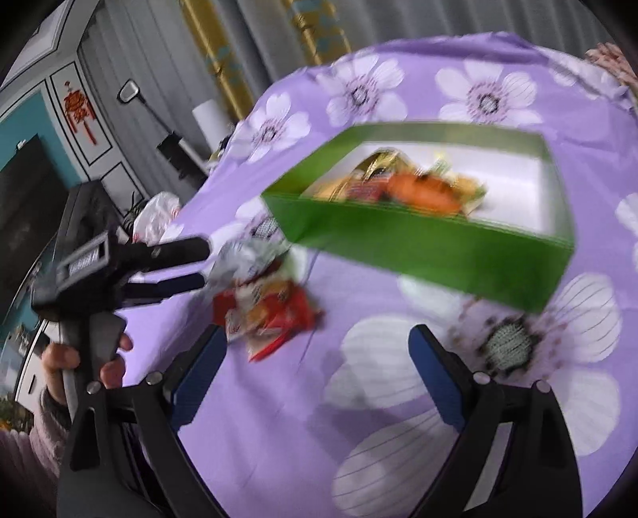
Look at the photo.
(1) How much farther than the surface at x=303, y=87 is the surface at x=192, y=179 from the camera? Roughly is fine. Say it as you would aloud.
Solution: Seventy-four centimetres.
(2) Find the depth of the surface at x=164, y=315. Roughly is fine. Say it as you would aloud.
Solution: Twenty-seven centimetres.
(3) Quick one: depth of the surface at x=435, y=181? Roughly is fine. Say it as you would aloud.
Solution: Sixteen centimetres.
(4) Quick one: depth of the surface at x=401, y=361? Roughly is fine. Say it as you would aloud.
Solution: Fifteen centimetres.
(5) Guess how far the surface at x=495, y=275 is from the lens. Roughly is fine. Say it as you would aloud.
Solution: Thirteen centimetres.
